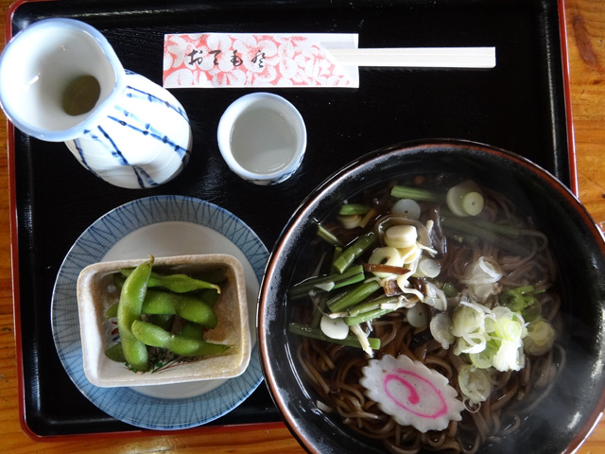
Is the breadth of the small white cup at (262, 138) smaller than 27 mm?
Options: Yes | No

No

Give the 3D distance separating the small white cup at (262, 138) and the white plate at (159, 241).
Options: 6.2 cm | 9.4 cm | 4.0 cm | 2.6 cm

9.4 cm

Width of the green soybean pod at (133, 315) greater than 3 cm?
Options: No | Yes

No

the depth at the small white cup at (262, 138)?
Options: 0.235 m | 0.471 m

0.471 m

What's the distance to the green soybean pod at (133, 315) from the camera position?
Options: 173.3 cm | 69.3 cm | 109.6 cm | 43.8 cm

43.8 cm

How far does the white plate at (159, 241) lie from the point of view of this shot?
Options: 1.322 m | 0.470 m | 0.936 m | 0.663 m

0.470 m

